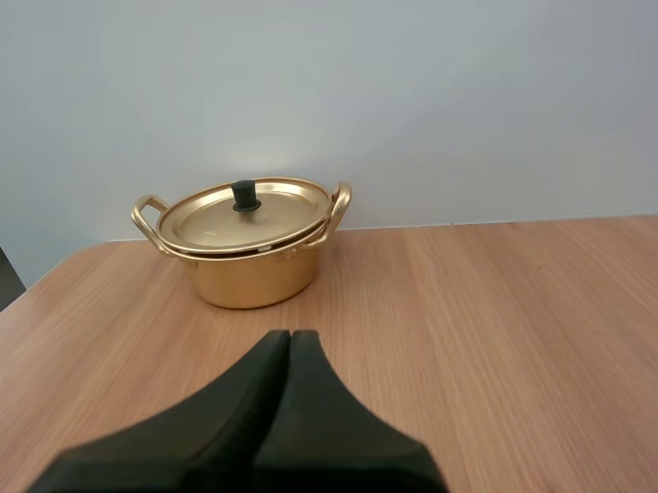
Q1. So how far away from us is point (424, 126) in this picture? Reply in plain English.
A1. The distance between the camera and point (424, 126) comes out to 0.439 meters.

Q2. Give me the range from the camera to point (590, 173). Reply in plain English.
A2. Point (590, 173) is at a depth of 0.462 meters.

Q3. Please tell me the depth of point (499, 268) as seen from the camera. Reply in plain English.
A3. Point (499, 268) has a depth from the camera of 0.405 meters.

Q4. Which object lies further away from the lens, point (423, 237) or point (440, 409)? Reply in plain English.
A4. Given point (423, 237) and point (440, 409), the farther one from the lens is point (423, 237).

Q5. Point (499, 268) and point (590, 173): distance? Reply in plain English.
A5. Taking depth into account, point (499, 268) and point (590, 173) are 0.179 meters apart.

